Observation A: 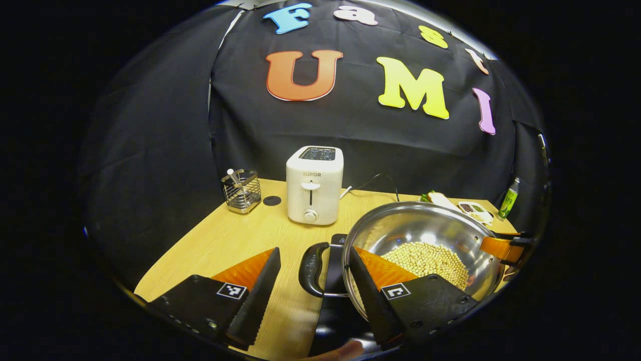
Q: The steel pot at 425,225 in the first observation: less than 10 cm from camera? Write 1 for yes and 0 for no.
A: 0
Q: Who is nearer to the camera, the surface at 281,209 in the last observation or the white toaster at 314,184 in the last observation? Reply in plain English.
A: Going with the white toaster at 314,184 in the last observation.
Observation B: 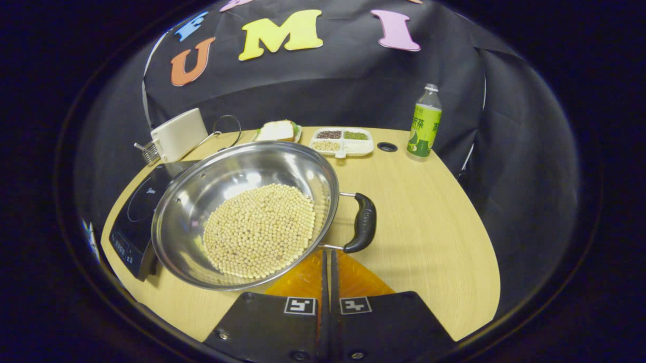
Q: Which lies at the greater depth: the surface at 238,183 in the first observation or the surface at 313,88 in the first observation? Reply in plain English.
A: The surface at 313,88 in the first observation sits farther back.
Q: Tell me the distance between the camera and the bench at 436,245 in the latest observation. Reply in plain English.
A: Around 18.0 cm.
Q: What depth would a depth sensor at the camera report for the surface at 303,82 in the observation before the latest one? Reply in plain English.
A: 48.0 cm, roughly.
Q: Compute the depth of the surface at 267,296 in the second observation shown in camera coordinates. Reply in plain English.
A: Depth: 6.4 cm.
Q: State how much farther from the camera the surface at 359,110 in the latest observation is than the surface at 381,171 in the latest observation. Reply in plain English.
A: I'd say 27.6 cm.
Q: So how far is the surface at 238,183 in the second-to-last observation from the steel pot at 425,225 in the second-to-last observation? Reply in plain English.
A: Roughly 37.3 cm in a straight line.
